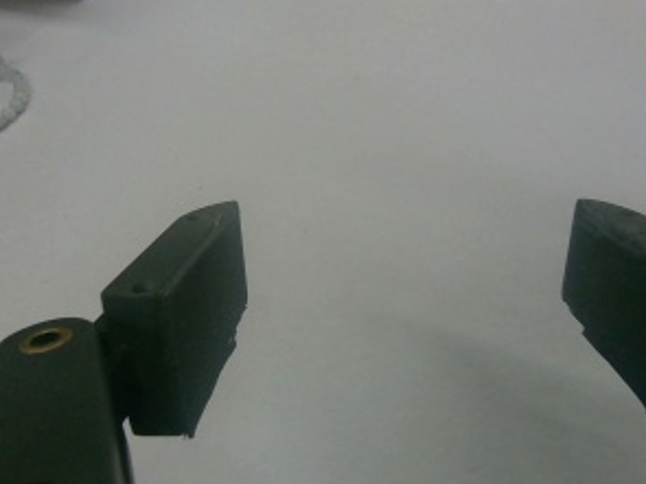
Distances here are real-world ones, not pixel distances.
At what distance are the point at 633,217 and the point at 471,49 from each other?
15.2 cm

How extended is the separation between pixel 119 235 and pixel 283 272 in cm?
7.0

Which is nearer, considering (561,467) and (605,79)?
(561,467)

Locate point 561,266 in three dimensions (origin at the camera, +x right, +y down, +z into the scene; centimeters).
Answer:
(7.7, 0.8, 14.6)

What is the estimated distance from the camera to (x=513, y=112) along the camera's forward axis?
0.184 m

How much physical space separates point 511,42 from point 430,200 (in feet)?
0.317

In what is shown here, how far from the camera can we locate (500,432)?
4.87 inches

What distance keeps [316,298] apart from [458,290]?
0.151ft

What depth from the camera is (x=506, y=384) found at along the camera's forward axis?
130 millimetres

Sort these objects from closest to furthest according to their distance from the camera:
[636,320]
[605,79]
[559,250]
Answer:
[636,320] < [559,250] < [605,79]

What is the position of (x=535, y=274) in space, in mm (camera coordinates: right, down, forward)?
(68, 10, 145)

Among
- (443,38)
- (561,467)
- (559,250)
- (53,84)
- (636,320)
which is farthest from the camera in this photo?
(53,84)

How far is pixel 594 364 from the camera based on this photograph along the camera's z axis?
0.127 m

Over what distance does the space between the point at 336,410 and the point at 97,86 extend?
0.676ft

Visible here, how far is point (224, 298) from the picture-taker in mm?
90

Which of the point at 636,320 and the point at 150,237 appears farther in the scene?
the point at 150,237

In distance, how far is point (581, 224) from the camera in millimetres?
87

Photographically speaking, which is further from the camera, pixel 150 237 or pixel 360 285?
pixel 150 237

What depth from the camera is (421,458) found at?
125mm

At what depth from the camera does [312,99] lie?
0.212 meters

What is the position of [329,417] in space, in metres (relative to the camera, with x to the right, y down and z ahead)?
(0.002, 0.050, 0.136)

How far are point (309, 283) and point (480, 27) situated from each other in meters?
0.151

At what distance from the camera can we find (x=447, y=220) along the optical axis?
0.537 ft
